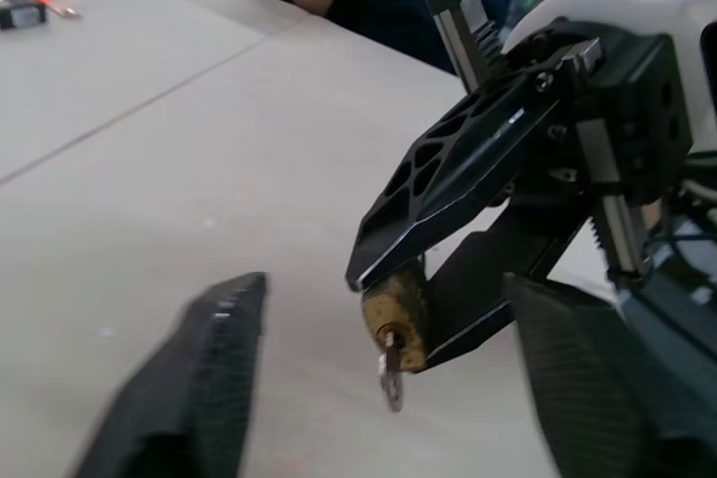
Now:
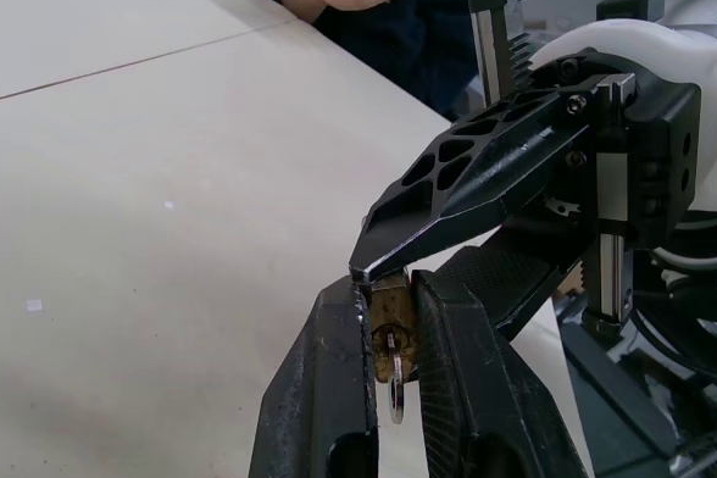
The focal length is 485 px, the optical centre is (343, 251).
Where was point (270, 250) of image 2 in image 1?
[307, 251]
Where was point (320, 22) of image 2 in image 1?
[332, 12]
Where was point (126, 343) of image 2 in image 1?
hidden
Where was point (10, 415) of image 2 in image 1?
[98, 429]
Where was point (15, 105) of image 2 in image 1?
[63, 157]
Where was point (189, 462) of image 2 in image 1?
[254, 454]
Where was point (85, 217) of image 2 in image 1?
[137, 248]
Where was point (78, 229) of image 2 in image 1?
[132, 260]
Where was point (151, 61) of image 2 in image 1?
[176, 90]
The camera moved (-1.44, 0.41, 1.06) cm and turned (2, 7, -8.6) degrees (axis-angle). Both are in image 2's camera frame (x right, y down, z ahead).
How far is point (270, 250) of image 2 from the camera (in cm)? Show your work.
In image 1: (307, 251)
Lens distortion: small
With the camera's turn undone = (307, 251) rotated by (-2, -7, 8.6) degrees = (246, 258)
Shift in x = 246 − 270 = -24 px
Pixels from centre = 246 − 343 = -97 px
Depth = (focal length × move right − pixels from centre × move ahead) / shift = (485 × (-1.44) − (-97) × 1.06) / (-24) = (-698.4 − (-102.82)) / (-24) = -595.58 / (-24) = 24.8 cm
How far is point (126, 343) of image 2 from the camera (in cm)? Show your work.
In image 1: hidden, so can't triangulate
Depth by eye ≈ 17.2 cm
